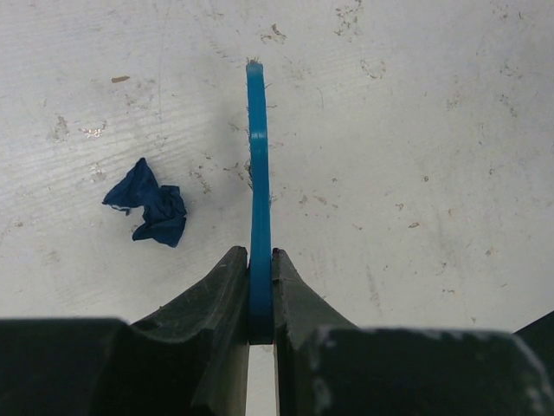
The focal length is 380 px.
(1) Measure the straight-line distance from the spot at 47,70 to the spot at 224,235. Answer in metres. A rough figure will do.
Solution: My estimate is 0.17 m.
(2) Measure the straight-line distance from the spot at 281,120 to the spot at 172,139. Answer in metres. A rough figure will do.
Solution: My estimate is 0.09 m.
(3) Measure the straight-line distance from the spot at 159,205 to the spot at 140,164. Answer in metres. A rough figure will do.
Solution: My estimate is 0.03 m.
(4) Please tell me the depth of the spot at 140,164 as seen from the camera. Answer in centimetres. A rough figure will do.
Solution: It's about 26 cm away.
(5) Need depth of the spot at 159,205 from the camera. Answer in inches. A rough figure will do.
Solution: I'd say 10 in.
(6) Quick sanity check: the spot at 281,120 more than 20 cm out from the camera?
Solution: yes
